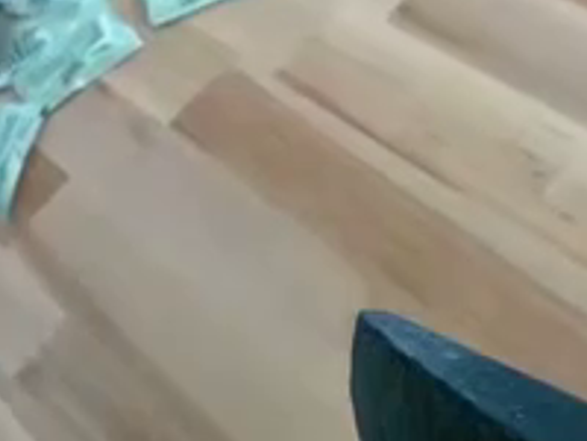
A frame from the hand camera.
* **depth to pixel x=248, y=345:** 37cm.
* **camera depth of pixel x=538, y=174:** 37cm.
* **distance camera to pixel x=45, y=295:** 39cm.
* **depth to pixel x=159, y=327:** 38cm.
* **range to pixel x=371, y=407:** 11cm.
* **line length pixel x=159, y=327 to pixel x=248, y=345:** 4cm.
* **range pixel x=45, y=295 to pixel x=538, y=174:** 20cm.
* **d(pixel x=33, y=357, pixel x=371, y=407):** 30cm.
